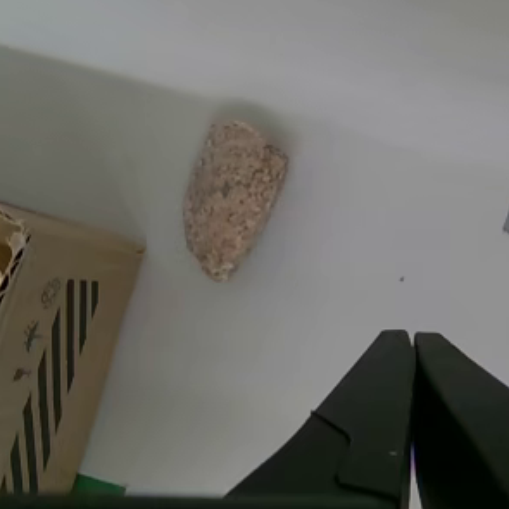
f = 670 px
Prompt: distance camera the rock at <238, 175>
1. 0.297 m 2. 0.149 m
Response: 1

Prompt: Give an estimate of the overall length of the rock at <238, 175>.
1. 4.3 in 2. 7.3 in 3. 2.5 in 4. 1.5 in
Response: 3

